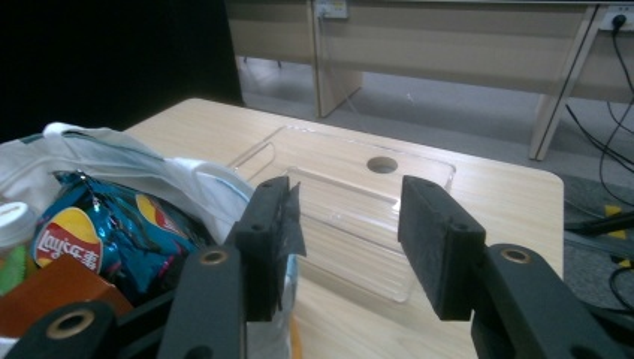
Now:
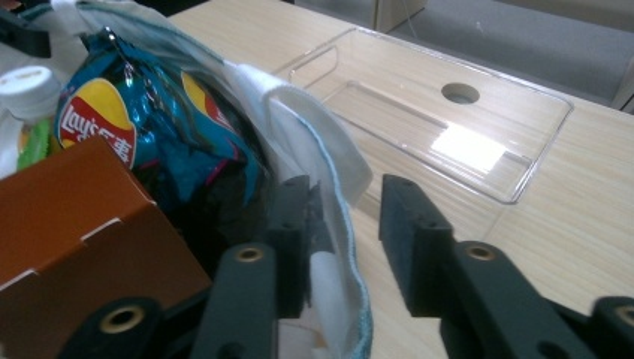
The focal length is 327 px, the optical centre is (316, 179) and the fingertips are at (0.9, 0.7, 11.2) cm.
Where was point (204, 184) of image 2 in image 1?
[157, 277]
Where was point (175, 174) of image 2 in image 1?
[134, 272]
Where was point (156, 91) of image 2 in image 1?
[116, 216]
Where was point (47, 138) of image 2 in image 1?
[23, 261]
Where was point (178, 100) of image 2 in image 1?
[133, 219]
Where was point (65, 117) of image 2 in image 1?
[41, 240]
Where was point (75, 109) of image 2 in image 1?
[50, 233]
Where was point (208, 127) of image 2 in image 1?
[157, 234]
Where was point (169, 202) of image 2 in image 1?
[131, 294]
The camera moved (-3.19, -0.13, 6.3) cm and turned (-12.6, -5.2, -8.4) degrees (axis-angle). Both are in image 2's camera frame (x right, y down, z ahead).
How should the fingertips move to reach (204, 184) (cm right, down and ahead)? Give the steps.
In image 1: (157, 277)
Lens distortion: small, but the shift is too small to rely on once the turn is undone
Depth ~ 17.6 cm
Right of the camera = (x - centre x) * depth / focal length = (204 - 316) * 17.6 / 327 = -6.0 cm
Down from the camera = (y - centre y) * depth / focal length = (184 - 179) * 17.6 / 327 = 0.3 cm
Offset = (right, down, depth) - fingertips = (-6.0, 0.3, 17.6) - (0.9, 0.7, 11.2) = (-6.9, -0.4, 6.4) cm
Would the fingertips close on that exact spot? no
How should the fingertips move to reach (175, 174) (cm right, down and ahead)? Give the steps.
In image 1: (134, 272)
Lens distortion: small
Without the rotation = (134, 272) rotated by (12.6, 5.2, 8.4) degrees = (170, 172)
Shift in x = 170 - 175 = -5 px, too small to triangulate
Depth ~ 17.3 cm
Right of the camera = (x - centre x) * depth / focal length = (175 - 316) * 17.3 / 327 = -7.5 cm
Down from the camera = (y - centre y) * depth / focal length = (174 - 179) * 17.3 / 327 = -0.3 cm
Offset = (right, down, depth) - fingertips = (-7.5, -0.3, 17.3) - (0.9, 0.7, 11.2) = (-8.4, -1.0, 6.1) cm
Would the fingertips close on that exact spot? no
